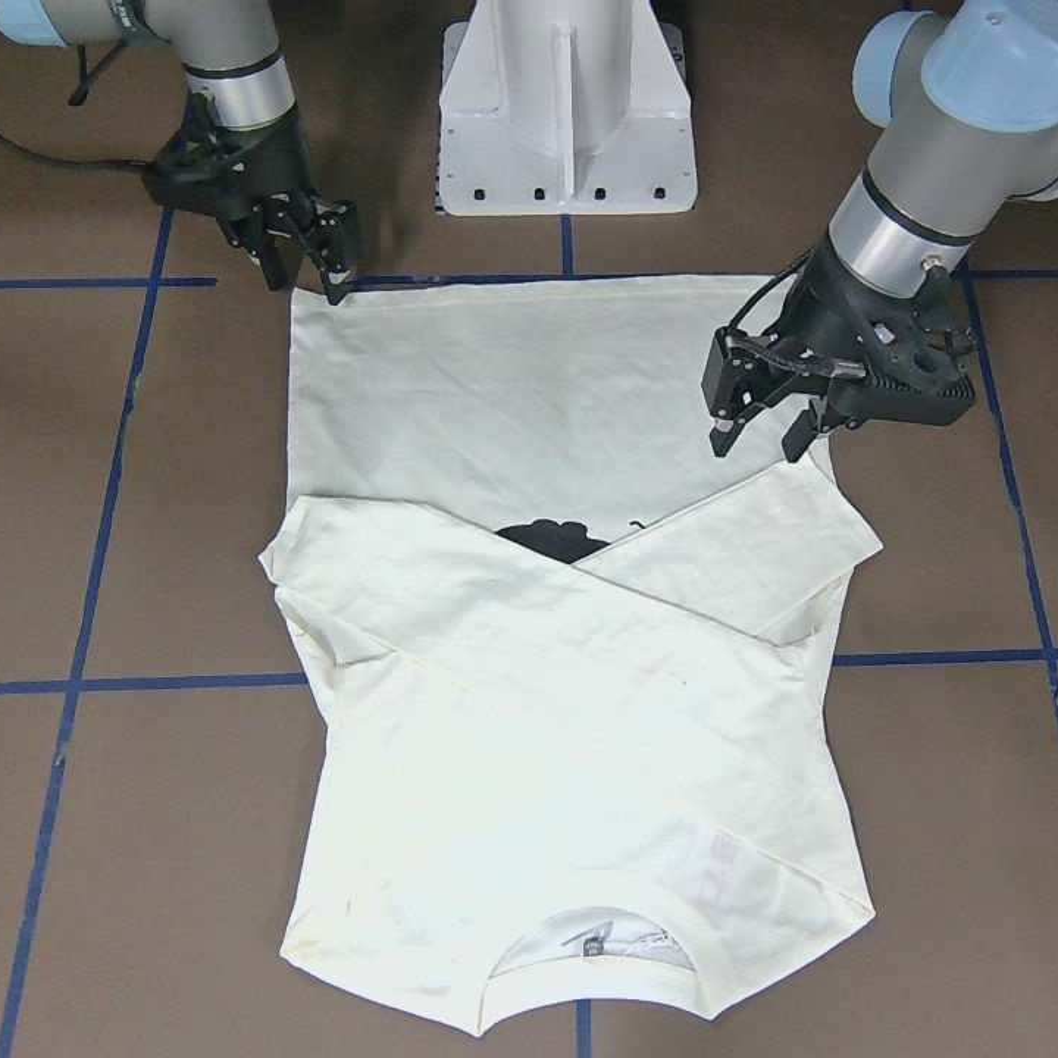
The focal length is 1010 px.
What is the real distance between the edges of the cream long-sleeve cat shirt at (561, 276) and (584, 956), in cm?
61.4
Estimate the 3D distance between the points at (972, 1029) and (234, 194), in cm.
83.0
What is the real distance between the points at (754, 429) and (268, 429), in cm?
44.2
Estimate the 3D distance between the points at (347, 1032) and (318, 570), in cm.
35.2
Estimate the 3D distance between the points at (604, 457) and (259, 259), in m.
0.38
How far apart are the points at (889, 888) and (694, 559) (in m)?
0.30
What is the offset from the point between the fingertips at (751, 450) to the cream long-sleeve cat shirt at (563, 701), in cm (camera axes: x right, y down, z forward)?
-14.3, 19.5, 7.9
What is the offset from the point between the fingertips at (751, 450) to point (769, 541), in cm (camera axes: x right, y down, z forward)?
3.1, 6.7, 14.9
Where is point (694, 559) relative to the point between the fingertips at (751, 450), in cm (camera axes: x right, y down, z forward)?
-3.5, 8.2, 14.0
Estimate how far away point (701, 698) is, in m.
0.82
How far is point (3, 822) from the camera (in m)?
0.77
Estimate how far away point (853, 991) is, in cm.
74.5
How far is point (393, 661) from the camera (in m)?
0.82
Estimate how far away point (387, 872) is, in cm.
75.6
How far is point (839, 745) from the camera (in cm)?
81.5
